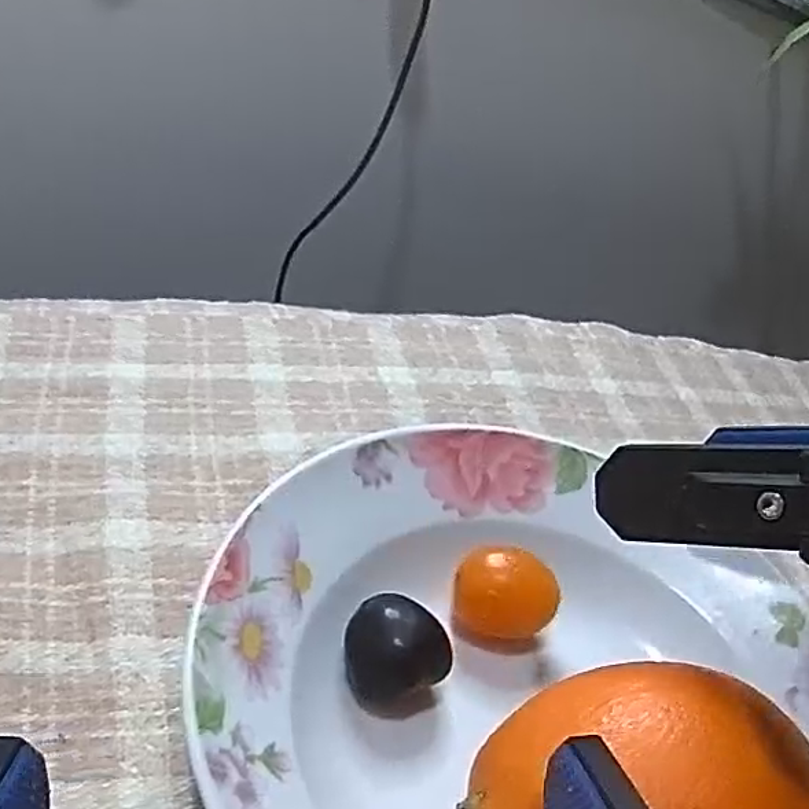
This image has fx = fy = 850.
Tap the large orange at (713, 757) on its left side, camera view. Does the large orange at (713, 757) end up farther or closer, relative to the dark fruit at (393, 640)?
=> farther
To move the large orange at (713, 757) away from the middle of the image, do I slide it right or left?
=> right
